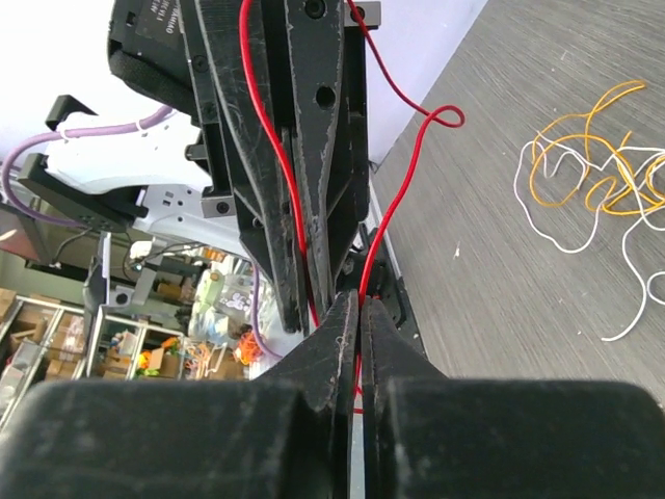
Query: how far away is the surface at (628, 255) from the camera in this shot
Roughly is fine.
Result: 33 cm.
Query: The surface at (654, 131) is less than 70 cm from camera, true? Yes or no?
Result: Yes.
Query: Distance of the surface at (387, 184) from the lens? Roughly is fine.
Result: 77 cm.
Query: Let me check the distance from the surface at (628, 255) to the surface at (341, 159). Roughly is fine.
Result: 27 cm.
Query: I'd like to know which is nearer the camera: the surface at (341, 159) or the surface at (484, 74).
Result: The surface at (341, 159).
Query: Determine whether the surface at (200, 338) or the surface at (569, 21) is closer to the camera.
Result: The surface at (569, 21).
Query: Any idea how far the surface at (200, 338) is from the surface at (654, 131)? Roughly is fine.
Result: 386 cm.
